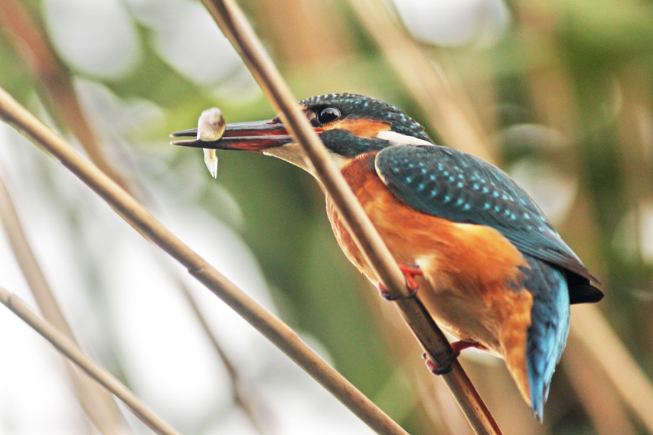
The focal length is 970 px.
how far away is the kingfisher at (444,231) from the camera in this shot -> 30.6 centimetres
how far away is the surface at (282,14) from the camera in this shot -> 43.8 centimetres
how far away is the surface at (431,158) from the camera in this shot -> 33.3 centimetres
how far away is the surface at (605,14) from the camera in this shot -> 39.1 centimetres
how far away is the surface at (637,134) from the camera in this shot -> 42.5 centimetres
